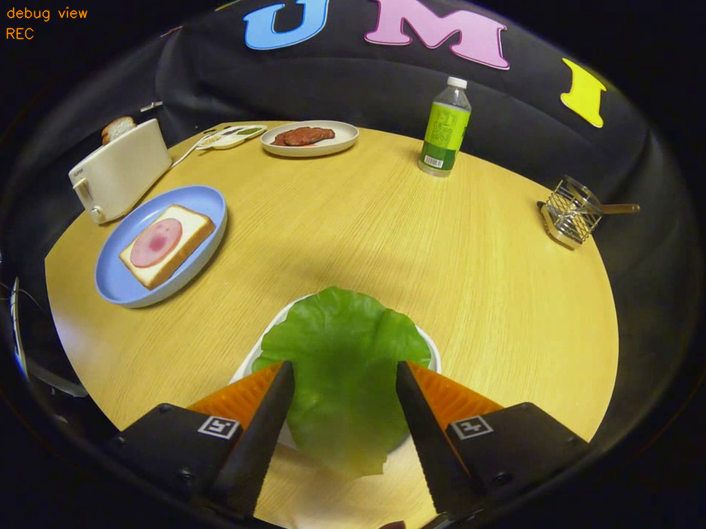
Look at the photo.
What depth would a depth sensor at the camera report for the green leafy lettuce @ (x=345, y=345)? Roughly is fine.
6 in
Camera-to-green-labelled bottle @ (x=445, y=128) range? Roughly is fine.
12 in
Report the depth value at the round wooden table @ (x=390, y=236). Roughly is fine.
11 in
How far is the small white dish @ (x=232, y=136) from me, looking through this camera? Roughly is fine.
18 in
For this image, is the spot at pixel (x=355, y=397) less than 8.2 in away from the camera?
yes
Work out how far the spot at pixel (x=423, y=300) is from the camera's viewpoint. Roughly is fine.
8 in
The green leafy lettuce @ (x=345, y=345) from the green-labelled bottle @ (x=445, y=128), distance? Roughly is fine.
15 in
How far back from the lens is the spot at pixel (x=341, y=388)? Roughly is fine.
5 in
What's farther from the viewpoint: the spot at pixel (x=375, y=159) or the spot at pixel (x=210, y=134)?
the spot at pixel (x=210, y=134)
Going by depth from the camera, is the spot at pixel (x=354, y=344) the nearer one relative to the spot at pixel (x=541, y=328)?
yes
